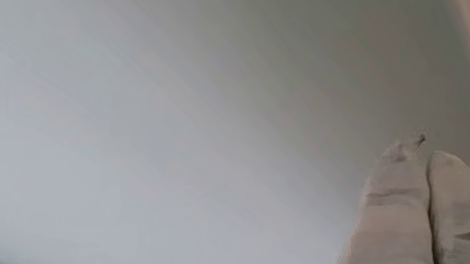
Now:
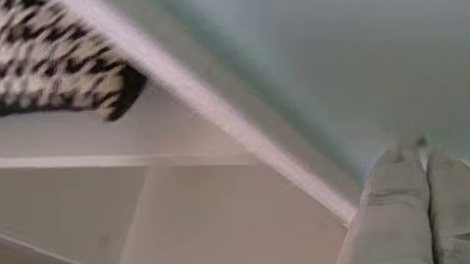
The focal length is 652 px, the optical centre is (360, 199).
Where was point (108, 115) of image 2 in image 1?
out of view
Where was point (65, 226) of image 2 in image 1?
out of view
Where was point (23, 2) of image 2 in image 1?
out of view
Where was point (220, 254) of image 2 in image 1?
out of view
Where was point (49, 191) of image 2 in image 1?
out of view
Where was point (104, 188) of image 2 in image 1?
out of view
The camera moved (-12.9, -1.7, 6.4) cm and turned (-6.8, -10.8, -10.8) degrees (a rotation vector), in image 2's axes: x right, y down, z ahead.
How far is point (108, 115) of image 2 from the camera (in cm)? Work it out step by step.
Match in image 1: out of view, so can't triangulate
Estimated depth ≈ 41.8 cm
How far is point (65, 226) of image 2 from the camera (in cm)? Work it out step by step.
Match in image 1: out of view, so can't triangulate
Estimated depth ≈ 100.7 cm
